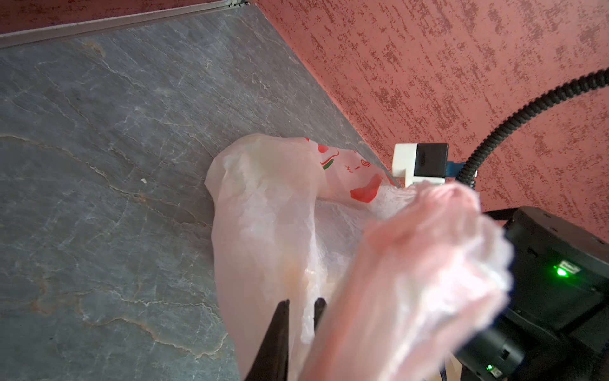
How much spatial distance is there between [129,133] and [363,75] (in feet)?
1.739

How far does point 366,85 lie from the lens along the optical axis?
1.896 ft

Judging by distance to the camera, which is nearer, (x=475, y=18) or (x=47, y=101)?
(x=47, y=101)

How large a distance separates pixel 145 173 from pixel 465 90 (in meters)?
0.654

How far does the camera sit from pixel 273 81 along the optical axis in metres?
0.456

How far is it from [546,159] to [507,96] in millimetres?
202

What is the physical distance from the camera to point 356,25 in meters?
0.505

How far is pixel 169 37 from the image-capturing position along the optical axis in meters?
0.326

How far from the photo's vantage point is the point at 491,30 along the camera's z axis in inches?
16.99

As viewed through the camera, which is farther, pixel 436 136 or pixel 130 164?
pixel 436 136

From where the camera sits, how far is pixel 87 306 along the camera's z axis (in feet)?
0.574

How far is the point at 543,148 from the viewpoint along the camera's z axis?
52.4 cm

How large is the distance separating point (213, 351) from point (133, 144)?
0.225 metres

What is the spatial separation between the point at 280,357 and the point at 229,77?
1.330ft

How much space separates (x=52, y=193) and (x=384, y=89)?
630mm

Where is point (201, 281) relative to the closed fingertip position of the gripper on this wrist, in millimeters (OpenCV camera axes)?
(-109, 43, 140)

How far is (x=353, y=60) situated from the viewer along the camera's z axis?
1.813 ft

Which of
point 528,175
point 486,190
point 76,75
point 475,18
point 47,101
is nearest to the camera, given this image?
point 47,101

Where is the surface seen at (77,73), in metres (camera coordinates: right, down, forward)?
(-0.243, -0.116, 0.231)

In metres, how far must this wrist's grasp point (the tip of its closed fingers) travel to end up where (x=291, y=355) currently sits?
0.034

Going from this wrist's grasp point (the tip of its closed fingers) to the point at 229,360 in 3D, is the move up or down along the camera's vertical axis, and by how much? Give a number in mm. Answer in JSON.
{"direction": "down", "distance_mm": 116}

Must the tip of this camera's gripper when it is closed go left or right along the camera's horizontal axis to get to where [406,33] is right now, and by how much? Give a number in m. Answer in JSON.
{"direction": "right", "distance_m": 0.236}

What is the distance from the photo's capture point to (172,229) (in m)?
0.234

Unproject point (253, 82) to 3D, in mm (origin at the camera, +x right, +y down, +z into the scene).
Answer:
(-94, -191, 413)

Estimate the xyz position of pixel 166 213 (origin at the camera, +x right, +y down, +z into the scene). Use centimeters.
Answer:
(-14.9, 2.5, 23.7)

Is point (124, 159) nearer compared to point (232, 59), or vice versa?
point (124, 159)

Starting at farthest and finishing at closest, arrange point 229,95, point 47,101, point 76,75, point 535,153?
point 535,153 → point 229,95 → point 76,75 → point 47,101
